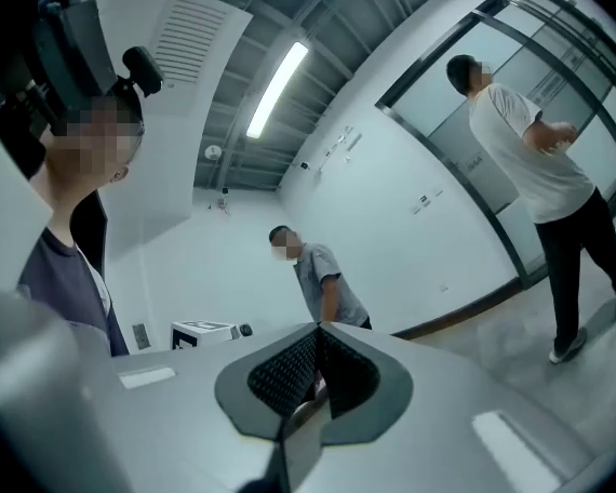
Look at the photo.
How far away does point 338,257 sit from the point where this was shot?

around 232 centimeters

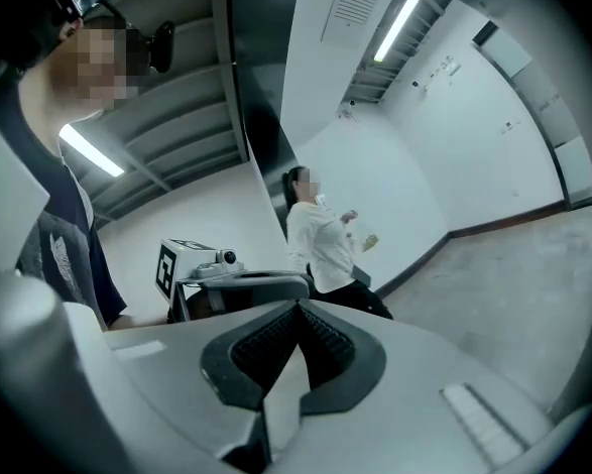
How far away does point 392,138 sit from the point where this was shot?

around 234 centimeters

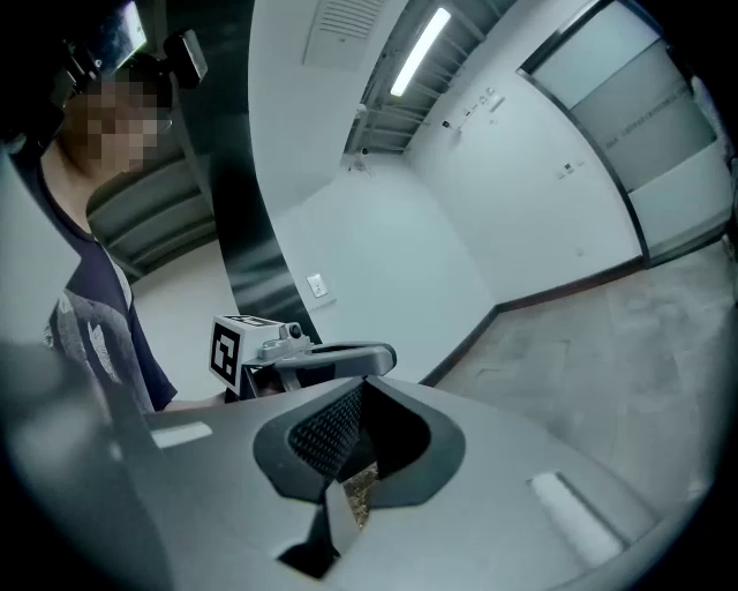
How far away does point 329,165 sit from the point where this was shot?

around 170 centimeters

